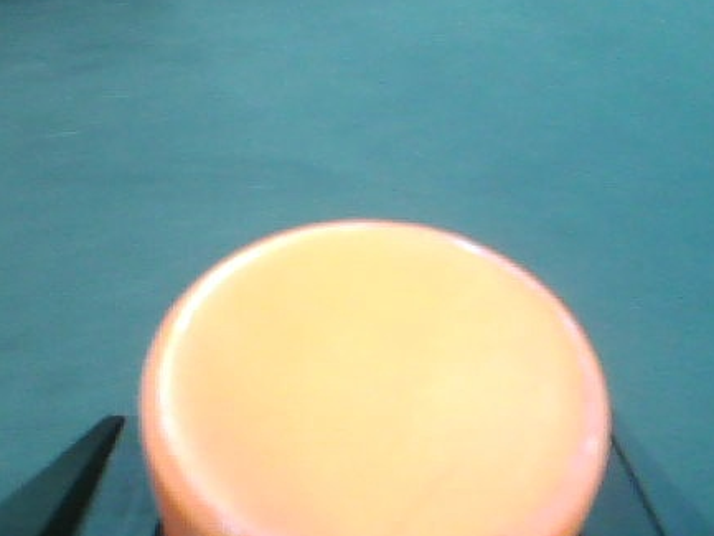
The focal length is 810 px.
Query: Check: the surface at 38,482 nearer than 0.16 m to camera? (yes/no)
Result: yes
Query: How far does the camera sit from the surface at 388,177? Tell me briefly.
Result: 0.609 m from the camera.
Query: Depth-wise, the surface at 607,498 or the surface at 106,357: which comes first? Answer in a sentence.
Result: It looks like the surface at 607,498 is nearer.
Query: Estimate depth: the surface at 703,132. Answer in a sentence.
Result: Its depth is about 0.659 m.
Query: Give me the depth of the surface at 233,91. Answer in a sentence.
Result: The surface at 233,91 sits about 0.689 m away.
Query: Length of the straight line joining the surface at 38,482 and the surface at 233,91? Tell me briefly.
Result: About 0.623 m.
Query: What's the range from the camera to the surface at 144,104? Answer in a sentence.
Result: The camera is 0.675 m from the surface at 144,104.
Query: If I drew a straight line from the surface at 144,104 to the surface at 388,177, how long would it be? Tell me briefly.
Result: Close to 0.222 m.
